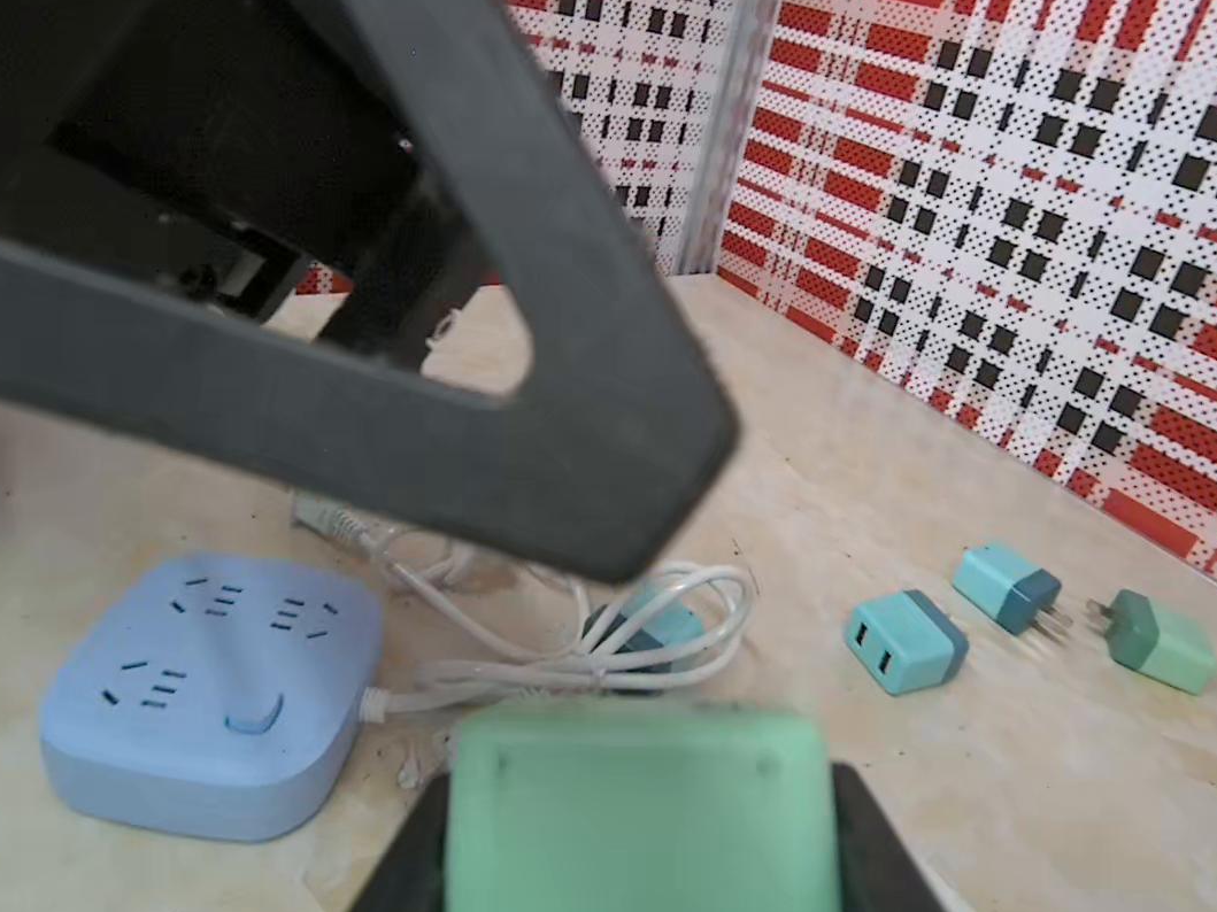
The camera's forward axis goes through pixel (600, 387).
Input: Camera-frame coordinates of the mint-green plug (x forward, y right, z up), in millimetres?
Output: [75, 2, -42]
